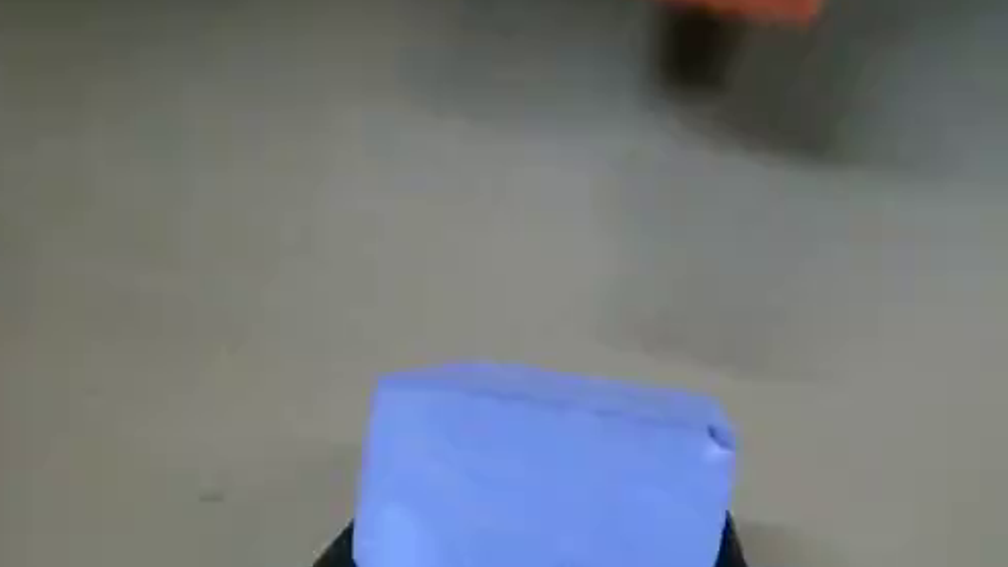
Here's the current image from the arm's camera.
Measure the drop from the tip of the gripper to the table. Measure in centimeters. 11.1 centimetres.
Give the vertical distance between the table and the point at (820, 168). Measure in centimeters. 0.0 centimetres.
